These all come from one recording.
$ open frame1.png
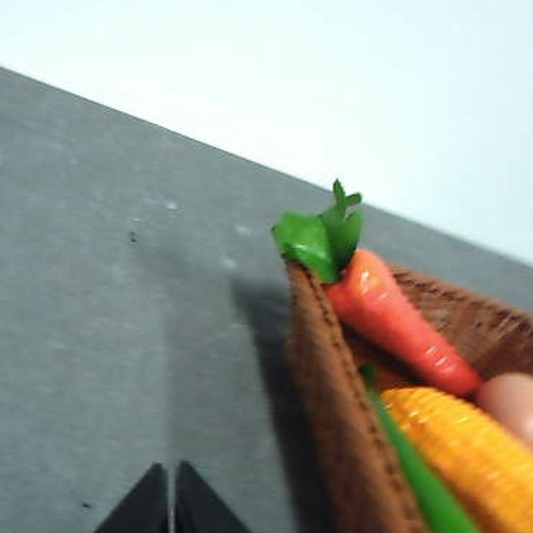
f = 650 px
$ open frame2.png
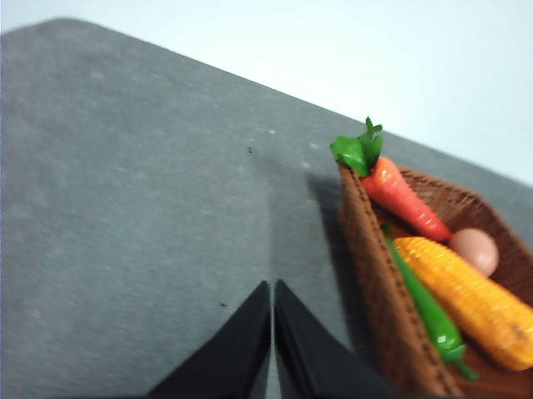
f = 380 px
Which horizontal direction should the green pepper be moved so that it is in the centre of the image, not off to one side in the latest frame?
Left
